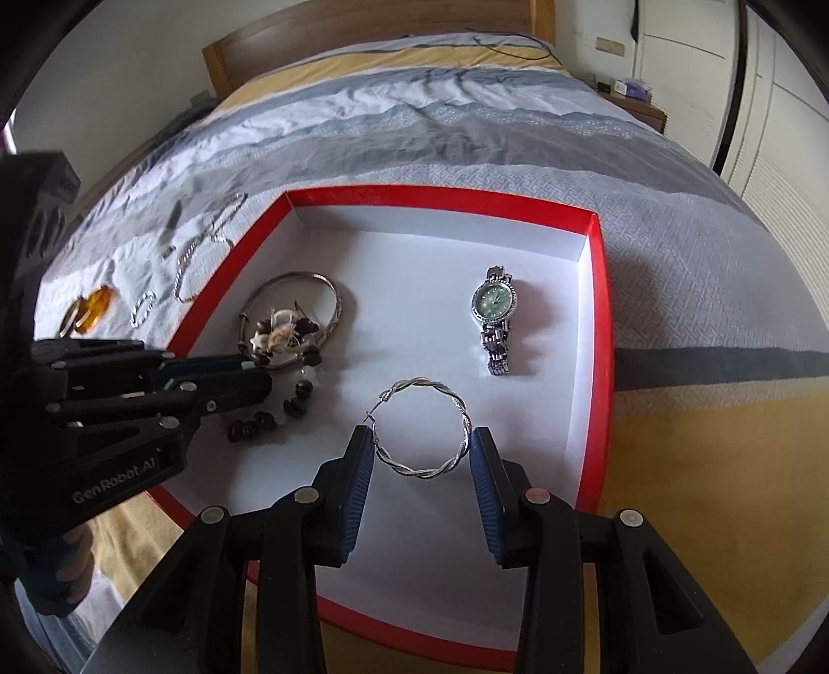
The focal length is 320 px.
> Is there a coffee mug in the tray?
No, there isn't.
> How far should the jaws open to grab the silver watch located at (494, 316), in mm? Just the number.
18
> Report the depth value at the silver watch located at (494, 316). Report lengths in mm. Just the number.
151
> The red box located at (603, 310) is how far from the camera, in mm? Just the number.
115
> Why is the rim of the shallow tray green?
The rim of the tray is actually red, not green.
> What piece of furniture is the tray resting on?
A bed
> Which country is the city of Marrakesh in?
Marrakesh is in Morocco.
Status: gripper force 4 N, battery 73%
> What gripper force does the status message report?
4 N
